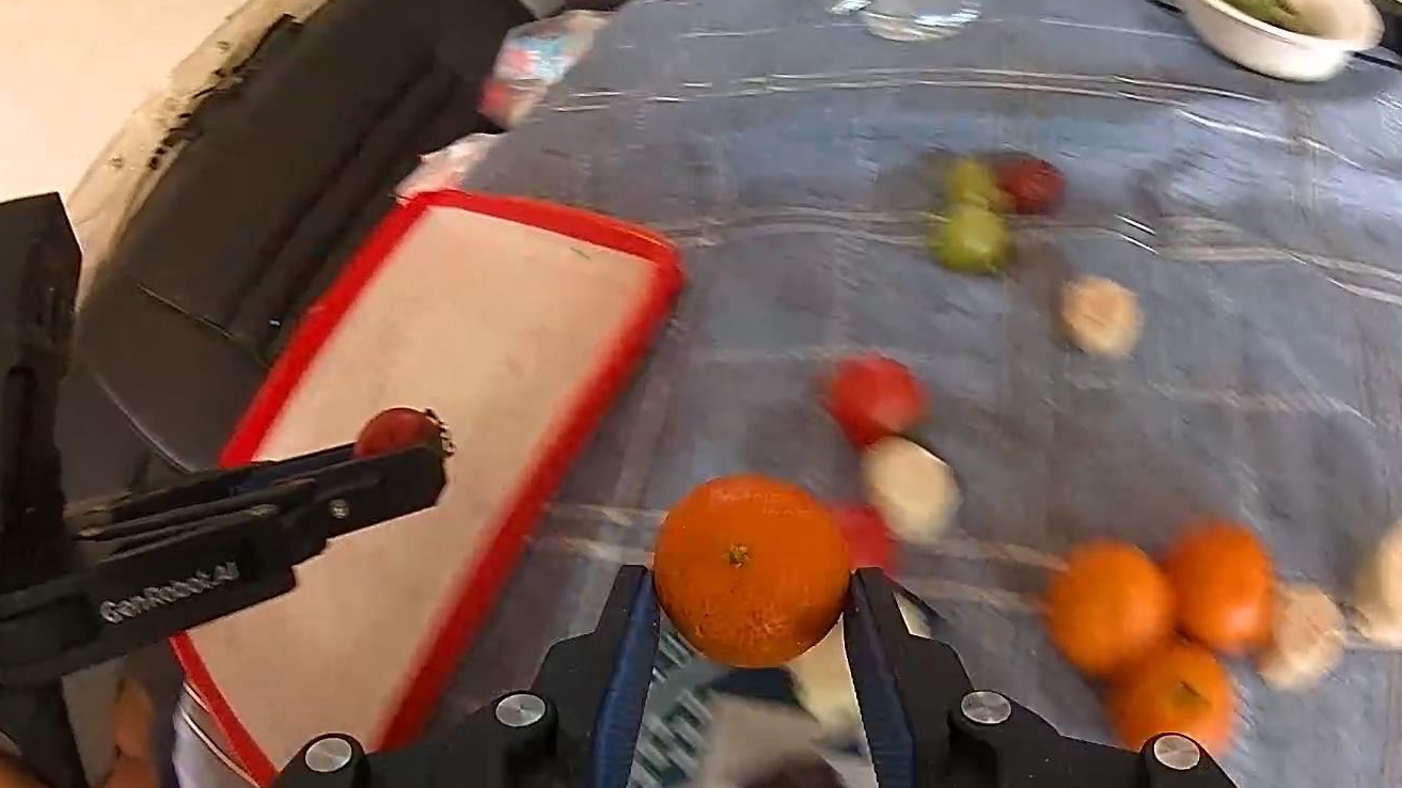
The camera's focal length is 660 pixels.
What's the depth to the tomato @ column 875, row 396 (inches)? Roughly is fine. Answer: approximately 8 in
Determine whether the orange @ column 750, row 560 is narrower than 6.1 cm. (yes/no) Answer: yes
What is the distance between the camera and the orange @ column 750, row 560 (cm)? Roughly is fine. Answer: approximately 11 cm
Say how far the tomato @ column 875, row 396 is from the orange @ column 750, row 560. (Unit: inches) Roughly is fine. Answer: approximately 5 in
